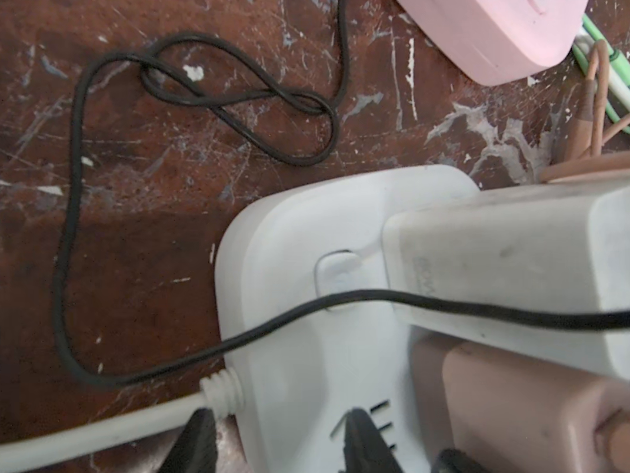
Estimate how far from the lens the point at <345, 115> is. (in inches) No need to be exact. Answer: 6 inches
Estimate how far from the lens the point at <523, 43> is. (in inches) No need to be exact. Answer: 6 inches
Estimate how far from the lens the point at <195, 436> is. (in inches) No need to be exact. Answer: 3 inches
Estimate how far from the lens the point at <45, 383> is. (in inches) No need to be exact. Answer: 4 inches
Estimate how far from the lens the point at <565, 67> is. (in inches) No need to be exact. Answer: 9 inches
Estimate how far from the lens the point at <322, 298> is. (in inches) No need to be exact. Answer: 4 inches
